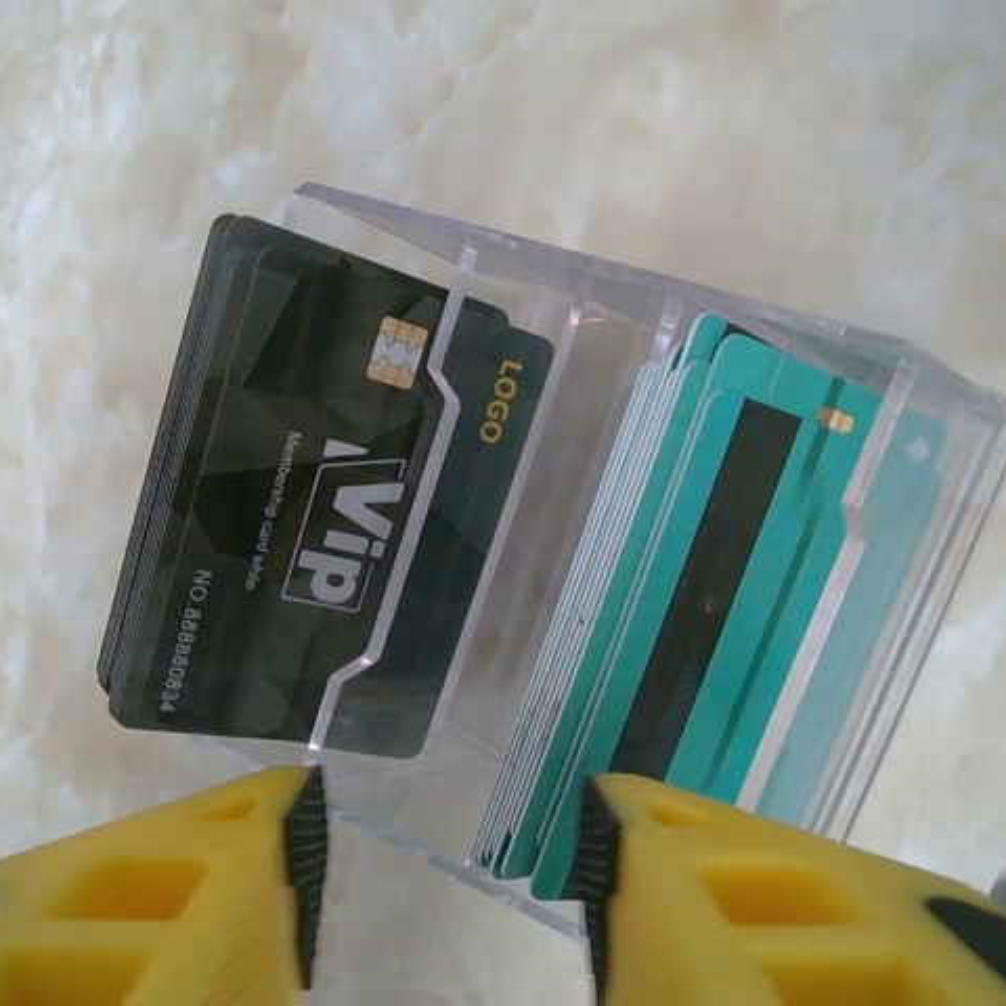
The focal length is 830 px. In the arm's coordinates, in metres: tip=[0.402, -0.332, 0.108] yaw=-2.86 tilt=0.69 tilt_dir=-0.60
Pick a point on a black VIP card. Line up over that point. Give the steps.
Black VIP card: at (304, 409)
Spot straight below the gripper: (560, 750)
Offset right in the image ≈ -0.042 m
Offset up in the image ≈ 0.053 m
Image right, in the arm's axes = (cos(yaw), sin(yaw)) = (cos(-2.86), sin(-2.86)) = (-0.961, -0.278)
Image up, in the arm's axes = (-sin(yaw), cos(yaw)) = (0.278, -0.961)
Move = offset right × image right + offset up × image up = -0.042 × (-0.961, -0.278) + 0.053 × (0.278, -0.961) = (0.055, -0.039) m
New position = tip + move = (0.402, -0.332) + (0.055, -0.039) = (0.457, -0.371) m
Distance to move = √(0.055² + (-0.039)²) = 0.067 m
Lined up already (within 0.02 m)? 0.067 ≥ 0.02, so no
